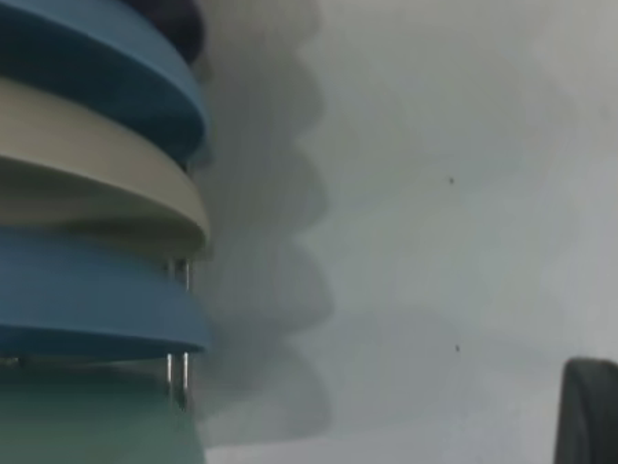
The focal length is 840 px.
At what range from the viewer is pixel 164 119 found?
266 mm

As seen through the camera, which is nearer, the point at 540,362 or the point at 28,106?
the point at 28,106

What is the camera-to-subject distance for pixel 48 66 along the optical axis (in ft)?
0.756

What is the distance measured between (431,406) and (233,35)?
17.4cm

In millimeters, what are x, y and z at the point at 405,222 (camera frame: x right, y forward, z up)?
(36, 311, 4)

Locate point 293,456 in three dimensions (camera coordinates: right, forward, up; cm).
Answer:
(-0.6, 31.8, -8.4)

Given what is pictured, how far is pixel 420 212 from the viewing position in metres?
0.309

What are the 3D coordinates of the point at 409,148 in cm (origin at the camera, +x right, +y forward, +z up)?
(3.8, 31.5, 3.2)

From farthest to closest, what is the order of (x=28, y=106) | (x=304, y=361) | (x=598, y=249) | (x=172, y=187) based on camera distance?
1. (x=304, y=361)
2. (x=598, y=249)
3. (x=172, y=187)
4. (x=28, y=106)

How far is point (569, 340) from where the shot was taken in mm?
280

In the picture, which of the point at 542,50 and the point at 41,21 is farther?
the point at 542,50

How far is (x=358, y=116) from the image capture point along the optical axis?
326mm

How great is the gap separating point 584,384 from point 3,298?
0.137 meters

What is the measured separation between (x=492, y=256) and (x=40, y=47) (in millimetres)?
164

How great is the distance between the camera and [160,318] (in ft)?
0.775

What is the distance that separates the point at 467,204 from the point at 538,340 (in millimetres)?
54

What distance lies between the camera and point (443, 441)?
29.4 centimetres

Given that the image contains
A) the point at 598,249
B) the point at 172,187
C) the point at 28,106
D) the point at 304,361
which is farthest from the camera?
the point at 304,361

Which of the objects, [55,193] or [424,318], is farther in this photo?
[424,318]

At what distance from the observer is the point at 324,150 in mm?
330

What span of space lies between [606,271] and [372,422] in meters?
0.099

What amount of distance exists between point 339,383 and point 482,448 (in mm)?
57

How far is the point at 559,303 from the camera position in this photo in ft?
0.929
